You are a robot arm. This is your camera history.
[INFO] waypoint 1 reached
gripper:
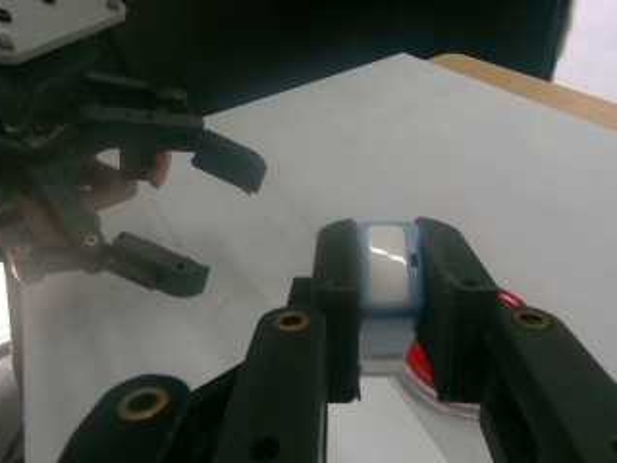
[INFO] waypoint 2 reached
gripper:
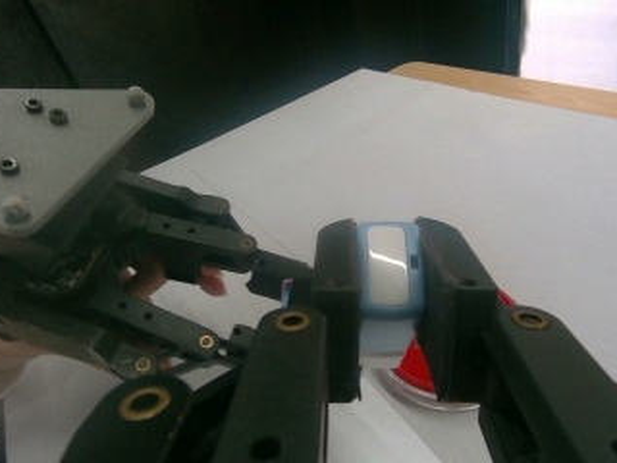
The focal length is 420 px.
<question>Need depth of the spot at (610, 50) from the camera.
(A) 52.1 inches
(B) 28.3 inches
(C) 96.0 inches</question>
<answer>(A)</answer>
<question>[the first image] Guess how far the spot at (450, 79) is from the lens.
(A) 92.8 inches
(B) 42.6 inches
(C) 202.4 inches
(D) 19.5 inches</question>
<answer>(D)</answer>
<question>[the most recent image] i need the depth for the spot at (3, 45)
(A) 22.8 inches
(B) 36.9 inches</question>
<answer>(B)</answer>
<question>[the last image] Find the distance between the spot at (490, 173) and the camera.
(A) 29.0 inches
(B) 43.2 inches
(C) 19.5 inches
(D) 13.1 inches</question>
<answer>(D)</answer>
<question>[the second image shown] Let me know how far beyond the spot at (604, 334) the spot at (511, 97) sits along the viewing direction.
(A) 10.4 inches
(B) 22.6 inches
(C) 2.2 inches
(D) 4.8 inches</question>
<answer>(A)</answer>
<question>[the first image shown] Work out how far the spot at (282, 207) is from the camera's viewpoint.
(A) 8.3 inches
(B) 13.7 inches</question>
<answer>(B)</answer>
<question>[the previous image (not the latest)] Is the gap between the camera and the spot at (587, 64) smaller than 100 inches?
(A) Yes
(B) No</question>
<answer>(A)</answer>
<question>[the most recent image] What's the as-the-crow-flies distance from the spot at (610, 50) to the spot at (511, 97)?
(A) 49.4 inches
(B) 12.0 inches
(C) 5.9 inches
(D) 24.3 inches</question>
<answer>(A)</answer>
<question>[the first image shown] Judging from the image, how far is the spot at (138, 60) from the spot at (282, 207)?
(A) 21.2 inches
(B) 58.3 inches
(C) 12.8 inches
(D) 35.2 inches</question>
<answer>(D)</answer>
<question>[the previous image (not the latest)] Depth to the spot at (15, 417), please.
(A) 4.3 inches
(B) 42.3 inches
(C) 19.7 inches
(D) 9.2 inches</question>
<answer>(B)</answer>
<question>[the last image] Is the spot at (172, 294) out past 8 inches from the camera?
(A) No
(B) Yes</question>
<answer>(B)</answer>
